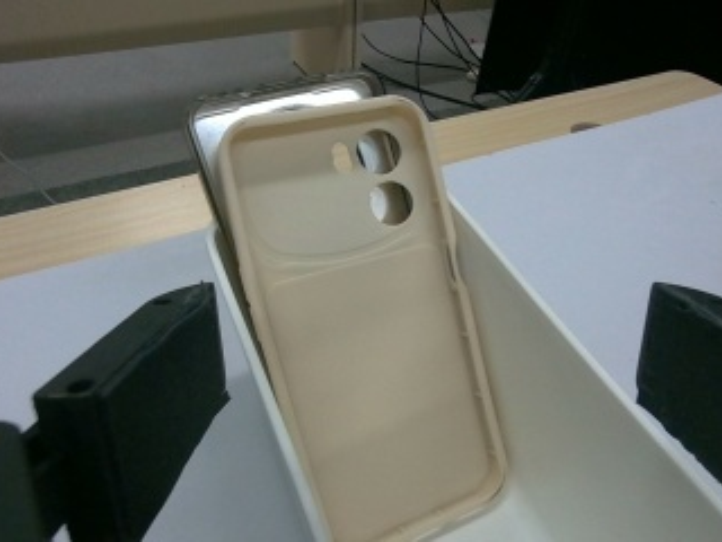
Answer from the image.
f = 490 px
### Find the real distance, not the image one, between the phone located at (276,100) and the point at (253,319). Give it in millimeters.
approximately 80 mm

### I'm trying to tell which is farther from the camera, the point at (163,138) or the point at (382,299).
the point at (163,138)

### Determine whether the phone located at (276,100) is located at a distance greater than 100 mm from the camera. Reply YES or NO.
YES

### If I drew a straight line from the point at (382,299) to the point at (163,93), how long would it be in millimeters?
approximately 2032 mm

